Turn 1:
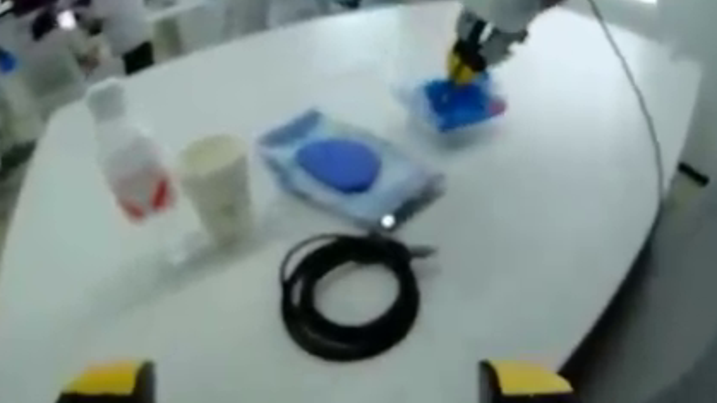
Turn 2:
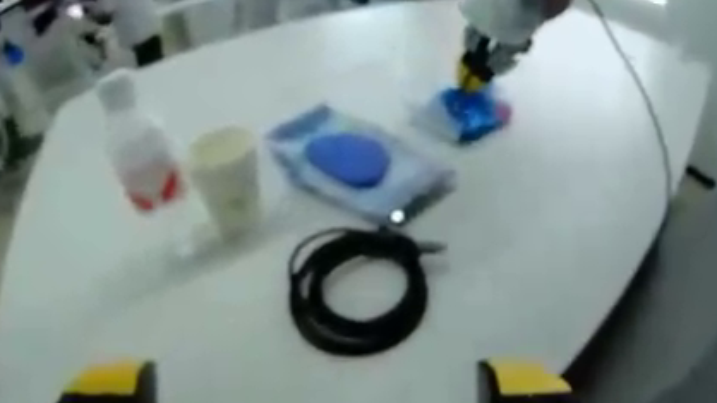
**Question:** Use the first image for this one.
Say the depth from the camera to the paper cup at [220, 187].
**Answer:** approximately 30.3 centimeters

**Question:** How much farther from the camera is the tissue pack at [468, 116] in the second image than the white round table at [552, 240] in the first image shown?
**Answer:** 14.7 centimeters

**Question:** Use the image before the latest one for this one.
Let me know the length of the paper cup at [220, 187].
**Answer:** approximately 10.1 centimeters

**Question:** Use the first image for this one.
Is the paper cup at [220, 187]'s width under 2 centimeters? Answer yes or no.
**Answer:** no

